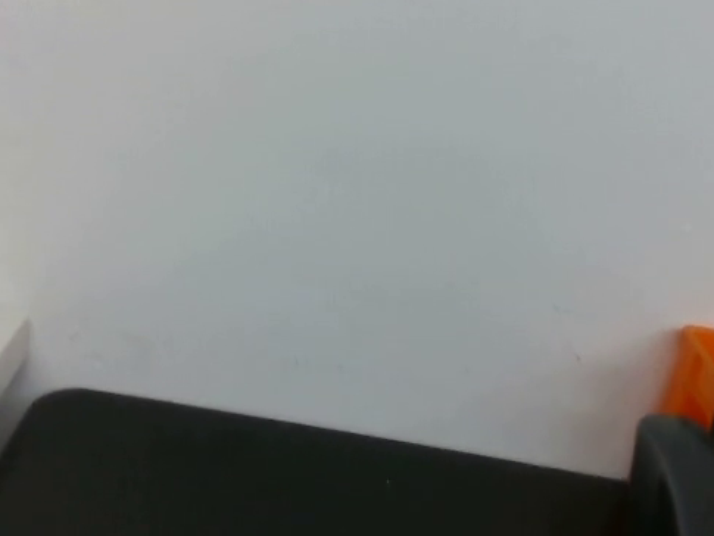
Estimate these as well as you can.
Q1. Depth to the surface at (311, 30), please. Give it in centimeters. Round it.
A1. 51 centimeters

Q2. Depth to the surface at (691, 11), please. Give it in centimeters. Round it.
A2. 50 centimeters

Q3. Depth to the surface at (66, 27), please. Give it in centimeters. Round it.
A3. 52 centimeters

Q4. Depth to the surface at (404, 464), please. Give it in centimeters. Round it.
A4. 60 centimeters

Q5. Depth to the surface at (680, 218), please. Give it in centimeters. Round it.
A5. 55 centimeters

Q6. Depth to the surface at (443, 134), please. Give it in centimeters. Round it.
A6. 53 centimeters

